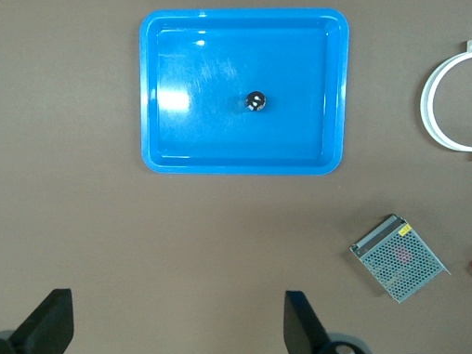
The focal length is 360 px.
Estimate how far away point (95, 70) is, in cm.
61.8
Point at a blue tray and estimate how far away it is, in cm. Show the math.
Pixel: (204, 59)
Opposite edges: (140, 91), (345, 91)
Apparent size = 345 − 140 = 205 px
True size ≈ 33.3 cm
Depth = focal length × true size ÷ apparent size = 360 × 33.3 ÷ 205 = 58.5 cm
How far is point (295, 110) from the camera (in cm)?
61.1
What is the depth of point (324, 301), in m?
0.66
